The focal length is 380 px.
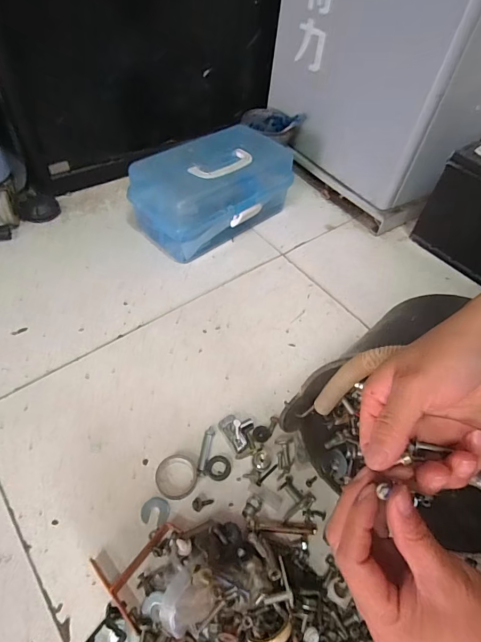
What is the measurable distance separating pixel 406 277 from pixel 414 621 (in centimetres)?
69.3

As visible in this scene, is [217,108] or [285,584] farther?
[217,108]

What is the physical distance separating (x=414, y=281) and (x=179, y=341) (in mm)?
500

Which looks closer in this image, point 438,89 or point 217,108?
point 438,89

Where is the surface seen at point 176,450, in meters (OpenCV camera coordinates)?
(-0.089, 0.181, 0.529)

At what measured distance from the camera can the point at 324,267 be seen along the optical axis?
31.49 inches

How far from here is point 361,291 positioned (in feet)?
2.503

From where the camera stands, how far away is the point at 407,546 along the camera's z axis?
0.228 m

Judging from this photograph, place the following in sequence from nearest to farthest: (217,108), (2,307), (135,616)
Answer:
(135,616) < (2,307) < (217,108)

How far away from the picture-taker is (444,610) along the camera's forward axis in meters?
0.218

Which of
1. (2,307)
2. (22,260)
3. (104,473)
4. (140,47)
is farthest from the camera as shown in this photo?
(140,47)

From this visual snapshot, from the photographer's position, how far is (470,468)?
23.4cm

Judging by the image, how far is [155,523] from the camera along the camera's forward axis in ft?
1.546

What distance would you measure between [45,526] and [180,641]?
0.689 feet

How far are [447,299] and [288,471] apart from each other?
31.0 centimetres

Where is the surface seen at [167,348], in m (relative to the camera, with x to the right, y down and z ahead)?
(-0.122, 0.047, 0.636)

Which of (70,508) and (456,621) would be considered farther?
(70,508)

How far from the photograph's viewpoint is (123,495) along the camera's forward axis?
1.617 ft

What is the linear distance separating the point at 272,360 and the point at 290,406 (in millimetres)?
198

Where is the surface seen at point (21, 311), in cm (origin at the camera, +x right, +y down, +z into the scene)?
(-38.2, -1.6, 66.8)

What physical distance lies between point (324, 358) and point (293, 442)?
18.7 centimetres

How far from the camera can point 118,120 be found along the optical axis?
2.947 feet

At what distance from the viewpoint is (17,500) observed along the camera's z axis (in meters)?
0.482
